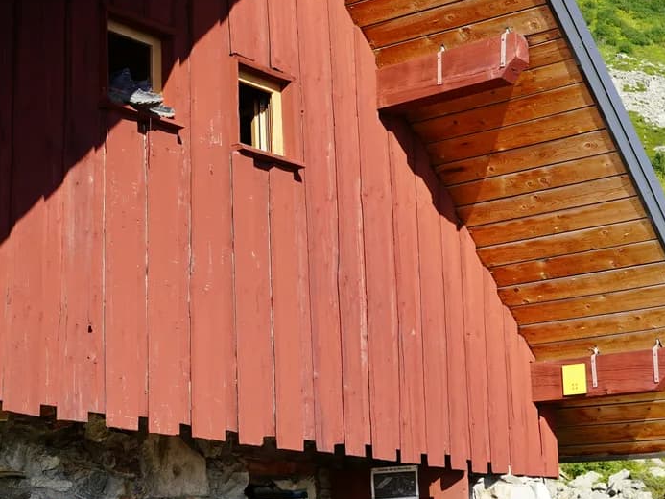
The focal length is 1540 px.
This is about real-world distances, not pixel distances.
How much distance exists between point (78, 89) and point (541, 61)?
3.10 metres

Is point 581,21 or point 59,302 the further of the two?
point 581,21

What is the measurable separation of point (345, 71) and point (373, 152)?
1.73ft

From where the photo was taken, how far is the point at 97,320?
23.8 feet

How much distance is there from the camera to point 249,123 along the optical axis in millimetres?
9029

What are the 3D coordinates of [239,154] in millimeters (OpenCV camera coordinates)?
(-513, -526, 8460)

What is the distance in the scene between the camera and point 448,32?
9.52 meters

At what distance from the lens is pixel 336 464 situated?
33.8 ft

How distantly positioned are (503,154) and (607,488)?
1595cm

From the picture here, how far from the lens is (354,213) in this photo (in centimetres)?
926

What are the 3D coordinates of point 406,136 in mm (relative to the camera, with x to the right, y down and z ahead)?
(465, -722, 9913)

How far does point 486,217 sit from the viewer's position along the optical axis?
33.3 feet

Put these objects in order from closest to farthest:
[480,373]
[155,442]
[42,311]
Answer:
[42,311], [155,442], [480,373]

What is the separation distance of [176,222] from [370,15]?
2468 mm

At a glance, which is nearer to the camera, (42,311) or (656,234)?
(42,311)

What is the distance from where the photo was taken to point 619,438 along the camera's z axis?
11.1m

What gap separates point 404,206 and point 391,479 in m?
1.76

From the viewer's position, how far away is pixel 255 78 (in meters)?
8.84

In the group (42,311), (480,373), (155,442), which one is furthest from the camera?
(480,373)

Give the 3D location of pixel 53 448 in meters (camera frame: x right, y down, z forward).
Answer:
(-1.42, 1.02, 7.78)

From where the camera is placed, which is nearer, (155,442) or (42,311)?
(42,311)

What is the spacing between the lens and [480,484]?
34.3ft

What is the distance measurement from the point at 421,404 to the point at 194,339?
207cm
